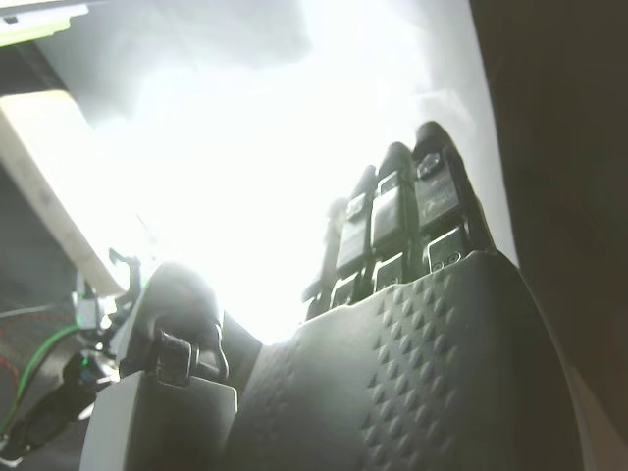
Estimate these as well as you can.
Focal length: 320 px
* **point (65, 74) rearward offset from point (266, 43):** 0.141 m
* **viewer distance to point (459, 93):** 0.256 m
* **distance between point (266, 43) and point (103, 39):** 0.255 m
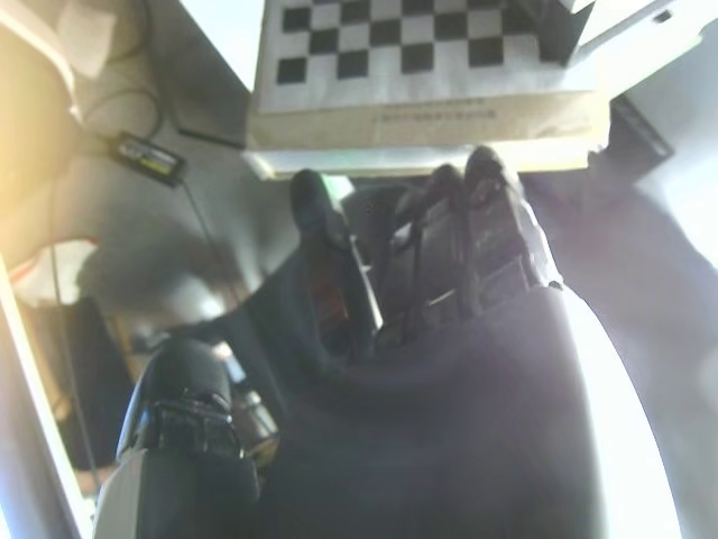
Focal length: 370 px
* **point (651, 199) rearward offset from point (699, 106):** 0.135 m
* **viewer distance to point (647, 92):** 0.404 m
* **distance between point (532, 51) and point (651, 199):** 0.454 m
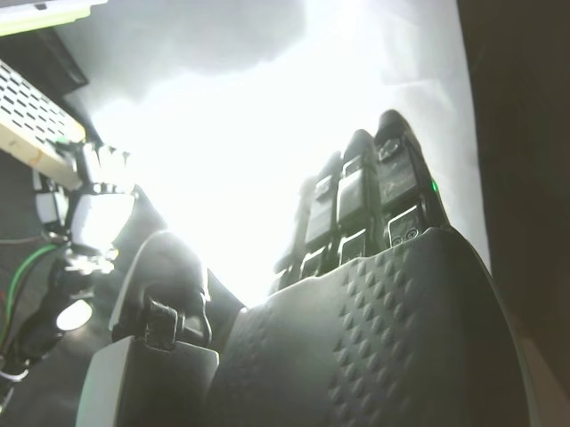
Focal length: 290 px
* **viewer distance to point (92, 20):** 0.419 m
* **distance between point (450, 82) and point (311, 47):** 0.145 m
